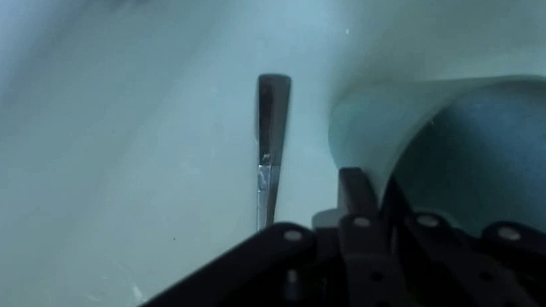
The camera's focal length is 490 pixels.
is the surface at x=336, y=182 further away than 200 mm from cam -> Yep
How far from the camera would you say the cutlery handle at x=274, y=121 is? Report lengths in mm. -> 272 mm
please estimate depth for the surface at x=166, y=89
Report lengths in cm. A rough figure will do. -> 26 cm
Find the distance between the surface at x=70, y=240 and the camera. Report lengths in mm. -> 268 mm
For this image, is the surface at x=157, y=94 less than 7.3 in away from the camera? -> Nope
